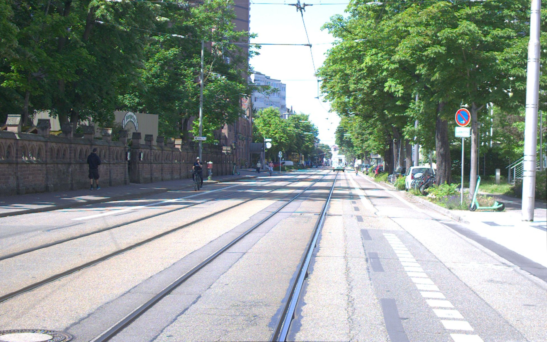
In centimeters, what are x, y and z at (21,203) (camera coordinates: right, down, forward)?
(-722, 102, 2821)

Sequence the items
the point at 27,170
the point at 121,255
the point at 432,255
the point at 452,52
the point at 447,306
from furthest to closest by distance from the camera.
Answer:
1. the point at 27,170
2. the point at 452,52
3. the point at 432,255
4. the point at 121,255
5. the point at 447,306

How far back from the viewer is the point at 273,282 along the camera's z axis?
11.7 meters

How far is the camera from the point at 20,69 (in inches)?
1722

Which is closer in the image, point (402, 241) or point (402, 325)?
point (402, 325)

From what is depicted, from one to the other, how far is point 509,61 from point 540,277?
19.5 meters

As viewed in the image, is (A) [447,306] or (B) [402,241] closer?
(A) [447,306]

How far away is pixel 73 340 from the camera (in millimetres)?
7841

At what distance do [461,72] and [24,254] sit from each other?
22.8 meters

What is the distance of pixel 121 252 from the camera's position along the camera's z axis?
15.1m

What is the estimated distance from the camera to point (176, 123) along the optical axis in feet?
254

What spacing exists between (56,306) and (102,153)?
1356 inches

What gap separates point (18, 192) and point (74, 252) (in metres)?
18.7

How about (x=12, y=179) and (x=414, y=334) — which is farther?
(x=12, y=179)

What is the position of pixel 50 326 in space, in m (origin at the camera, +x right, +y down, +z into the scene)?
(-1.92, 1.36, 8.45)

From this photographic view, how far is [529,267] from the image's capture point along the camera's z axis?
14.9 metres

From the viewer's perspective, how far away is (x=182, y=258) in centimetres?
1429

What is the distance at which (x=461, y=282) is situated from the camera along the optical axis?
487 inches

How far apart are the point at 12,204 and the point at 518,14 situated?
19601 mm

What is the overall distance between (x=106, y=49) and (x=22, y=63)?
22.2 feet

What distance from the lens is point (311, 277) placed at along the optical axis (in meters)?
12.4

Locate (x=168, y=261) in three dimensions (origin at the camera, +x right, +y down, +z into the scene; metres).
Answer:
(-1.46, 1.31, 13.80)

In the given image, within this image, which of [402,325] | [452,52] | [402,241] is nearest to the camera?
[402,325]
